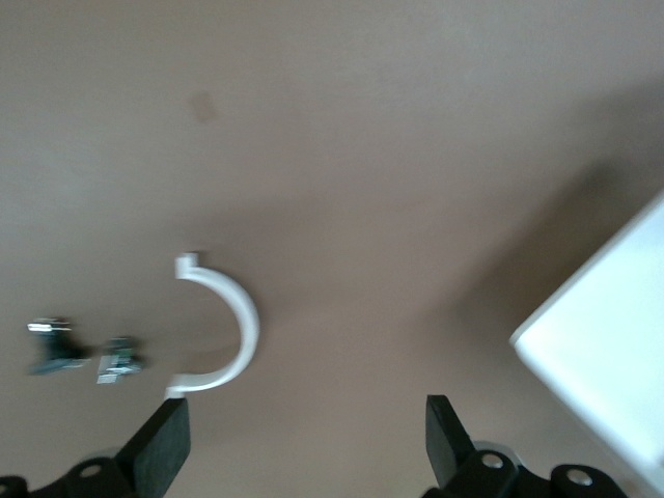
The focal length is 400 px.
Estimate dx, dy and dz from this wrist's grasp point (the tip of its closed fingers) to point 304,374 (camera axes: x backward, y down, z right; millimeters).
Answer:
(-369, 98, -31)

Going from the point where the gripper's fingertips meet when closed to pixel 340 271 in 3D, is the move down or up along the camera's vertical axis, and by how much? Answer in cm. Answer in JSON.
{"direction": "up", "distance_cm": 4.0}

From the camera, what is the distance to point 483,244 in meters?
0.491

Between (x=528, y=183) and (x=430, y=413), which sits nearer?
(x=430, y=413)

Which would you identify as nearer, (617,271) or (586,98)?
(617,271)

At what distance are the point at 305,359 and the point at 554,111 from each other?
0.420 meters

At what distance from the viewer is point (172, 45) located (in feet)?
1.357

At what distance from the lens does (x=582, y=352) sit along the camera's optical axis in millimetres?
400

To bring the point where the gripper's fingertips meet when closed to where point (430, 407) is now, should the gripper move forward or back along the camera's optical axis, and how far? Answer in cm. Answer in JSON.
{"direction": "back", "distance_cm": 1.8}

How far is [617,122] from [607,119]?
1.3 centimetres

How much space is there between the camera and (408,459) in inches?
22.91

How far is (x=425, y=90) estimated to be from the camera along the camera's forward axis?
43.7cm

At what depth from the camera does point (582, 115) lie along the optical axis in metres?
0.451

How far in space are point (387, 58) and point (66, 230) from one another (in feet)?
1.354

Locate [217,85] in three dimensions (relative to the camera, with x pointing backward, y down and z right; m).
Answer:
(-0.426, -0.179, -0.126)

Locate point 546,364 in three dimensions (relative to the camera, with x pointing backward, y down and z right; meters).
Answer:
(-0.392, 0.109, 0.207)

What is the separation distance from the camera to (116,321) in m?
0.500

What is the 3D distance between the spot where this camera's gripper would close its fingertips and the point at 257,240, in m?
0.333

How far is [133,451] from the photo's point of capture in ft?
0.377

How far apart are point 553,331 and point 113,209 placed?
49.0cm

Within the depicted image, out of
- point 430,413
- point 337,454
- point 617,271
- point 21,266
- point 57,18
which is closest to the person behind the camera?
point 430,413

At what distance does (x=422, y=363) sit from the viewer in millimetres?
536

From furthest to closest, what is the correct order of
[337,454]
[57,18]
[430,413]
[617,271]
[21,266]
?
[337,454] > [21,266] > [57,18] > [617,271] > [430,413]

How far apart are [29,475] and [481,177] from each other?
2.383ft

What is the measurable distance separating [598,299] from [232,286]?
15.41 inches

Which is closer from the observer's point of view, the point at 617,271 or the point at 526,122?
the point at 617,271

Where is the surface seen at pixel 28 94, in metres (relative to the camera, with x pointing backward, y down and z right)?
(-0.422, -0.168, -0.324)
